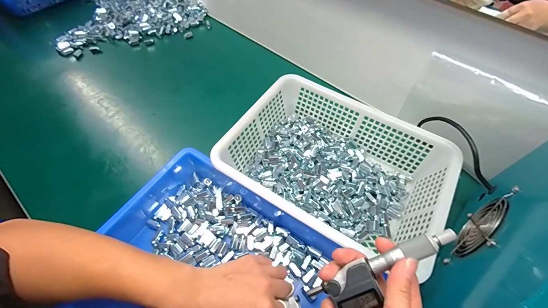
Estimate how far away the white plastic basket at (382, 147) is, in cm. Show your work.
Edge pixels: (226, 133), (446, 226)
Real size ~ 38.0 cm
Size in the image = sqrt((446 - 226)**2 + (226 - 133)**2) = 239 px
Focal length ~ 260 px
Distance = focal length * real size / size in the image = 260 * 38.0 / 239 = 41.3 cm
